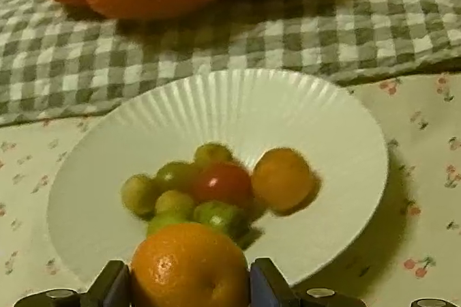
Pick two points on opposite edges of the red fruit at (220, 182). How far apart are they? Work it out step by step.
Physical size: about 3.5 cm
Edges: (195, 179), (251, 187)
Size in pixels = sqrt((251 - 195)^2 + (187 - 179)^2) = 57 px
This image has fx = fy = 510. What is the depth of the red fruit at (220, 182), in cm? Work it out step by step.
Distance from the camera = focal length * physical size / size in pixels = 510 * 3.5 / 57 = 31.3 cm
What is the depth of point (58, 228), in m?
0.30
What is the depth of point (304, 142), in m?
0.33
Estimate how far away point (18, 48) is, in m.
0.49
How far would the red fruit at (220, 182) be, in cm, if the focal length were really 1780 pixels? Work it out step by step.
Distance from the camera = focal length * physical size / size in pixels = 1780 * 3.5 / 57 = 109.3 cm
